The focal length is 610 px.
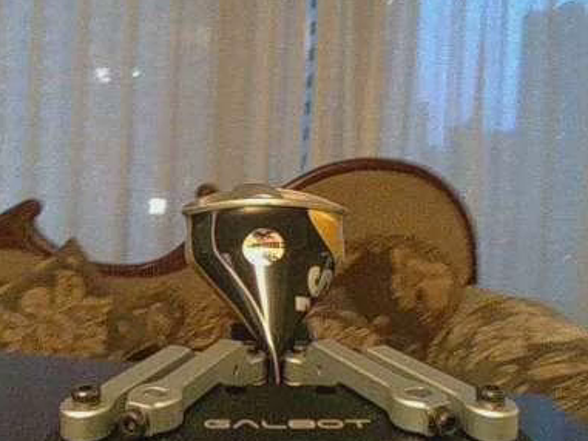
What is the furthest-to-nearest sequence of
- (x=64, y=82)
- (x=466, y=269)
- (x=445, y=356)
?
(x=64, y=82) > (x=466, y=269) > (x=445, y=356)

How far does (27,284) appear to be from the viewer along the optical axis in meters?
1.522

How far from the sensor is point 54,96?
2.429m

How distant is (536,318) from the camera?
4.516 feet

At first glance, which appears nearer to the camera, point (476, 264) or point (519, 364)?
point (519, 364)

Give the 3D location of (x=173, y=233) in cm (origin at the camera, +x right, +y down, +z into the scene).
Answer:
(-49.6, 5.3, 245.9)

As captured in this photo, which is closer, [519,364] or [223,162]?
[519,364]

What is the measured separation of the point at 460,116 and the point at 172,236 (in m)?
1.268

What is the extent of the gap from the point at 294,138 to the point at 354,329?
1175mm

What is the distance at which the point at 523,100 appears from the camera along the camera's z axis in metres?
2.475

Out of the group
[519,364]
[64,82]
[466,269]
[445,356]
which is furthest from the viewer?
[64,82]

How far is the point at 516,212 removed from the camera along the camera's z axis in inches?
98.33

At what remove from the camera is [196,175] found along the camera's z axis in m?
2.463

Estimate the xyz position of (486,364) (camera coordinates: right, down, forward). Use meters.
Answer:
(0.379, 0.285, 1.245)

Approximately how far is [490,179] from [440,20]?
2.201ft

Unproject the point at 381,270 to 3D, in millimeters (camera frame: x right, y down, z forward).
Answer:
(220, 126, 1566)

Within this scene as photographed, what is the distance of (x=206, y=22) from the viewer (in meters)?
2.421

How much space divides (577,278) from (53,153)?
2183 mm

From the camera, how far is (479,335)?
138.1 cm

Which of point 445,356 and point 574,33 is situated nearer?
point 445,356

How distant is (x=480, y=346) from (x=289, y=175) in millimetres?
1274

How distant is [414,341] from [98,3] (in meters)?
1.850

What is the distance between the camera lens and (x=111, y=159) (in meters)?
2.454
